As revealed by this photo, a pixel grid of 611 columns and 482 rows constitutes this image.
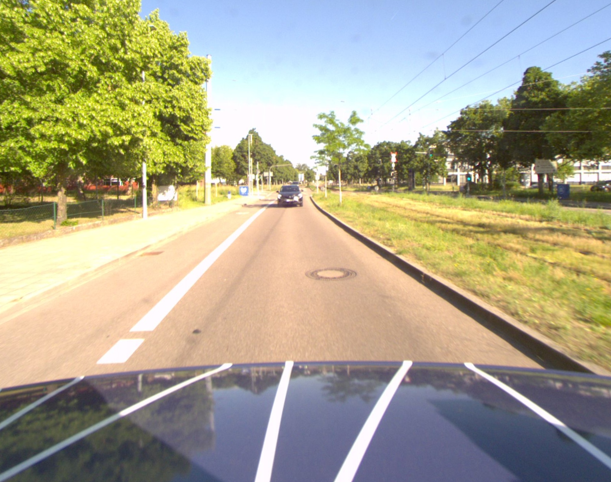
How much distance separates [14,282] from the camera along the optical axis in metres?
6.00

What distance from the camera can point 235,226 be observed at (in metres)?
14.5

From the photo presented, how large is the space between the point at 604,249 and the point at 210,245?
10597mm

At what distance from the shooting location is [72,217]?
14775 mm

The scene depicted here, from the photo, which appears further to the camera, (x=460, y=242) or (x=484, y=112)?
(x=484, y=112)

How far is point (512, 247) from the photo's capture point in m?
9.62

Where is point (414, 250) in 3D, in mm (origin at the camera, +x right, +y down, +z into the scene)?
(2623, 178, 8774)

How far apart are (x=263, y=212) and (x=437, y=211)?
1063 cm

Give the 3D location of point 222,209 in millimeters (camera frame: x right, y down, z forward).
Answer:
(-5505, -2088, 22583)

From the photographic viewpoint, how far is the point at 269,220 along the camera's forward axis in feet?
54.5

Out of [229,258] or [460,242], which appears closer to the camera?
[229,258]

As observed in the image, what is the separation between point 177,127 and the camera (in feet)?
64.0

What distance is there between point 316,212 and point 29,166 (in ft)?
49.0

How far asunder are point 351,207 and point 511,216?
31.6 feet

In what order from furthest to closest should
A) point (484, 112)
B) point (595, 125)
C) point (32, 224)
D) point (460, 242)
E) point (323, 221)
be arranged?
point (484, 112) → point (595, 125) → point (323, 221) → point (32, 224) → point (460, 242)

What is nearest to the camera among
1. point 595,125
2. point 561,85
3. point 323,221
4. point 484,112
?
point 323,221

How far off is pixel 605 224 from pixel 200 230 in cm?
1441

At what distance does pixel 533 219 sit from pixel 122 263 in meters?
16.2

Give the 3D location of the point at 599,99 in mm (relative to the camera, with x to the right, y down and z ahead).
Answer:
(24837, -12038, 29285)

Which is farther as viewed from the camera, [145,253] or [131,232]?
[131,232]

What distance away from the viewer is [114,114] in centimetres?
950

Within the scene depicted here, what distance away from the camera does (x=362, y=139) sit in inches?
762

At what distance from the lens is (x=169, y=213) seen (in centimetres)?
1860
